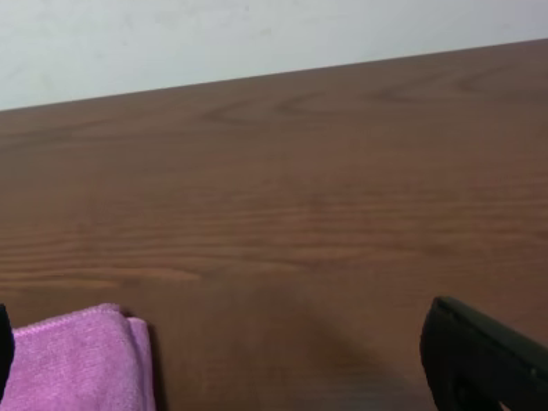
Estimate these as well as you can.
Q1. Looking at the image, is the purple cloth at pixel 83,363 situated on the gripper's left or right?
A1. left

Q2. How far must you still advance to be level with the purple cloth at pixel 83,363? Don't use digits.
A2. ten centimetres

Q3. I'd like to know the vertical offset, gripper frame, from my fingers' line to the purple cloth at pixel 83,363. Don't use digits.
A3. thirteen centimetres down

